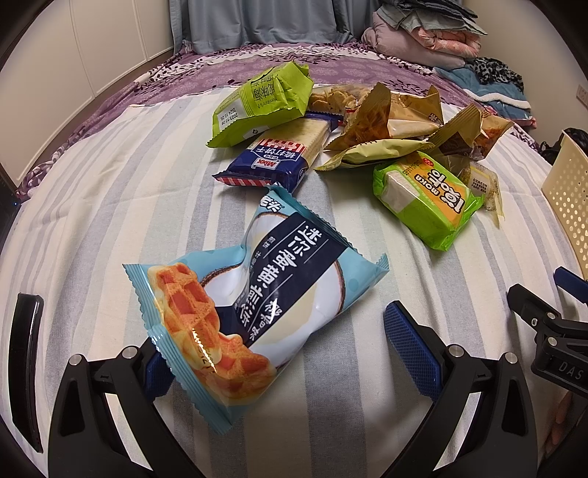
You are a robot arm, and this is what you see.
Q: Who is nearer to the camera, the blue waffle packet seen at (254, 305) or the surface at (328, 128)?
1) the surface at (328, 128)
2) the blue waffle packet seen at (254, 305)
A: 2) the blue waffle packet seen at (254, 305)
Q: The surface at (375, 248) is how far from the camera?
1) 0.08 m
2) 0.13 m
A: 2) 0.13 m
Q: Depth-wise, the surface at (288, 182) or the surface at (367, 277): which comes first?
1) the surface at (288, 182)
2) the surface at (367, 277)
A: 2) the surface at (367, 277)
